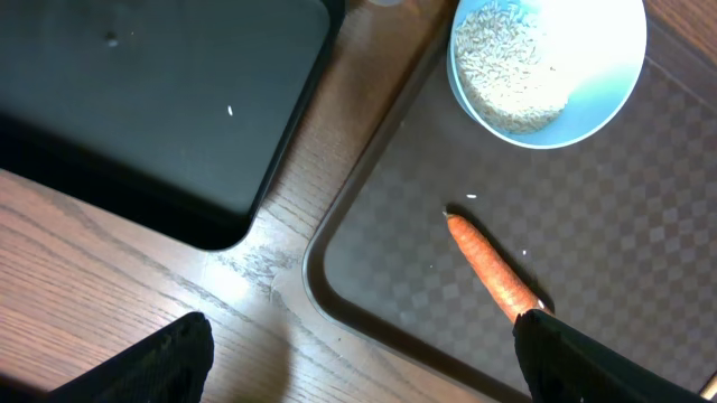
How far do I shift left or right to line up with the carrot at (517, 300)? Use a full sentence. Laterally, the carrot at (517, 300) lies away from the gripper tips by 0.114 meters right.
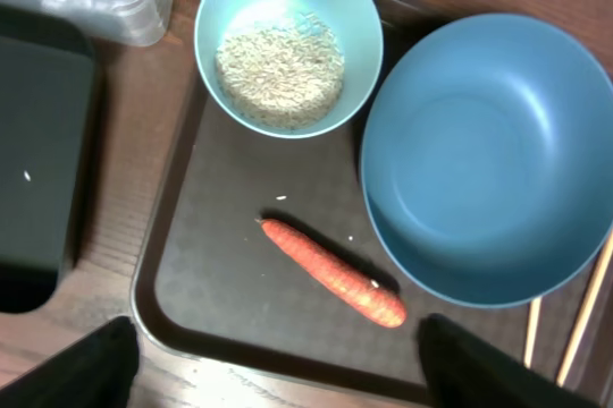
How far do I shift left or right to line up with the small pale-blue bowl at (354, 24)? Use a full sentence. Laterally, the small pale-blue bowl at (354, 24) lies away from the gripper tips by 0.054 meters right.
